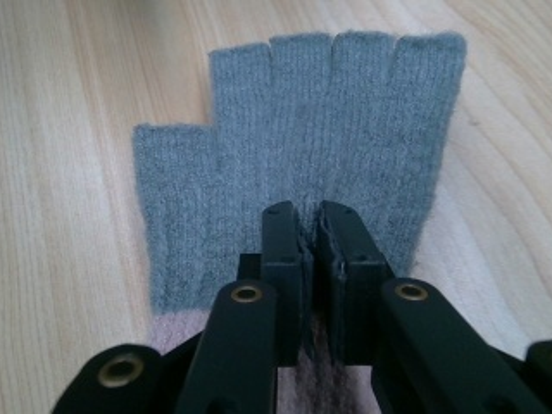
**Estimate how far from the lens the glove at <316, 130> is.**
Looks like 12.4 cm.

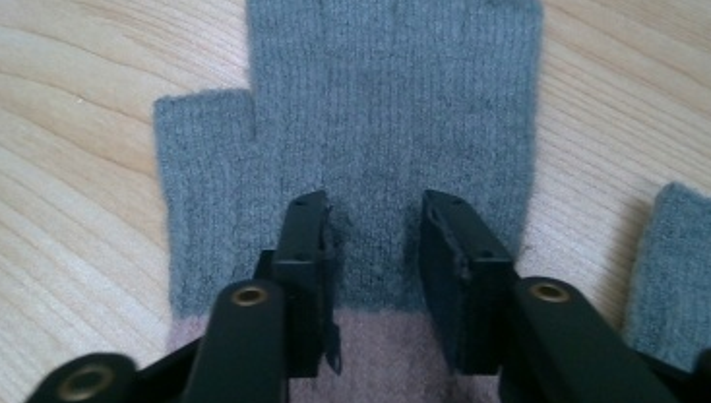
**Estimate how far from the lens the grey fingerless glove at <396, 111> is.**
Looks like 12.7 cm.

